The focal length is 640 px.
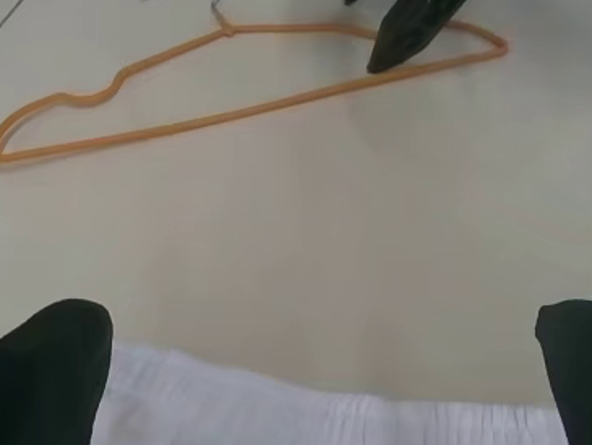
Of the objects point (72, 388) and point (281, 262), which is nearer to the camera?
point (72, 388)

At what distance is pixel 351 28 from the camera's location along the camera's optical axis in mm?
377

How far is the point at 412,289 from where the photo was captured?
23.6 centimetres

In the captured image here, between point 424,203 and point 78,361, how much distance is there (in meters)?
0.20

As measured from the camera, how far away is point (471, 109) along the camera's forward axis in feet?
1.04

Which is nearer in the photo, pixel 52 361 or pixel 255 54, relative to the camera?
pixel 52 361

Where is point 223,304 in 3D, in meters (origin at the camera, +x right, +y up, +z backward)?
(-0.027, -0.031, -0.235)

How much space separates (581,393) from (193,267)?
0.593 ft

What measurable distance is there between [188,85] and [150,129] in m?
0.04

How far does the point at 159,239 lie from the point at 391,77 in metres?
0.15

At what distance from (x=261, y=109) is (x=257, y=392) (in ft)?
0.54

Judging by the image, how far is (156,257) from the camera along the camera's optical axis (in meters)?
0.26

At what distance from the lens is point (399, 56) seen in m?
0.32

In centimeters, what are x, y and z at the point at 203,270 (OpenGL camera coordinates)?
(-3.6, -1.9, -24.9)

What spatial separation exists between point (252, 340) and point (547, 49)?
0.24m

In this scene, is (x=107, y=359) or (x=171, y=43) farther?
(x=171, y=43)

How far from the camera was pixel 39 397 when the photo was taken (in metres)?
0.07

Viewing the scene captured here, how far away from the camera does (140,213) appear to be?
0.912 ft

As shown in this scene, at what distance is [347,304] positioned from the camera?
0.23 m

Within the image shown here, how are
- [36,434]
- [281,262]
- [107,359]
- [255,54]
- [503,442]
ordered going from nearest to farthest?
[36,434]
[107,359]
[503,442]
[281,262]
[255,54]

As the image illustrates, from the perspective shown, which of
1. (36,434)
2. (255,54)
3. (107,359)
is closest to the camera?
(36,434)

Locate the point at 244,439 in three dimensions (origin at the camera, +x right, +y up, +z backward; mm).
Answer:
(-16, -66, -190)

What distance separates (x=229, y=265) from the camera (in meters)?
0.25
